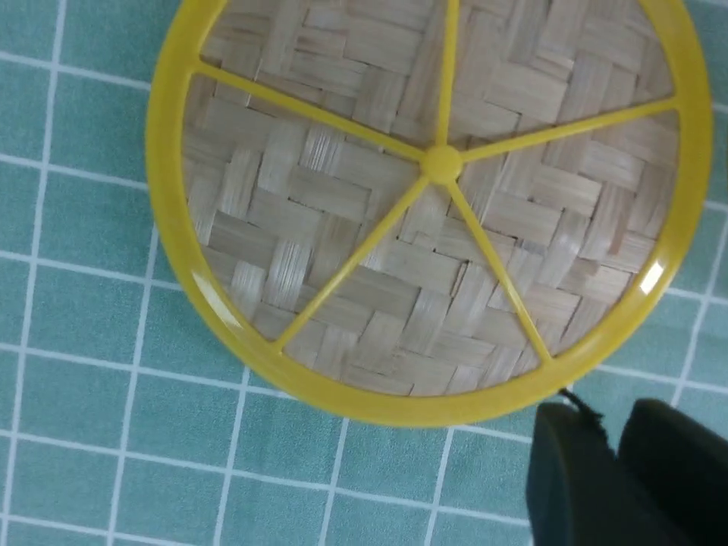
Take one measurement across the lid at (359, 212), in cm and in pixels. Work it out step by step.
Physical size: about 21.6 cm
Edge pixels: (155, 212), (698, 212)
Apparent size = 698 - 155 = 543 px
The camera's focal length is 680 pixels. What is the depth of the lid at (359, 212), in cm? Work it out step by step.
Distance from the camera = focal length * physical size / apparent size = 680 * 21.6 / 543 = 27.0 cm
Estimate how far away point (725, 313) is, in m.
0.30
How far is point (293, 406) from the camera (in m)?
0.31
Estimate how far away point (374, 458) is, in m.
0.31
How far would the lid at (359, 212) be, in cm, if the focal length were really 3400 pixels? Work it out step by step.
Distance from the camera = focal length * physical size / apparent size = 3400 * 21.6 / 543 = 135.2 cm
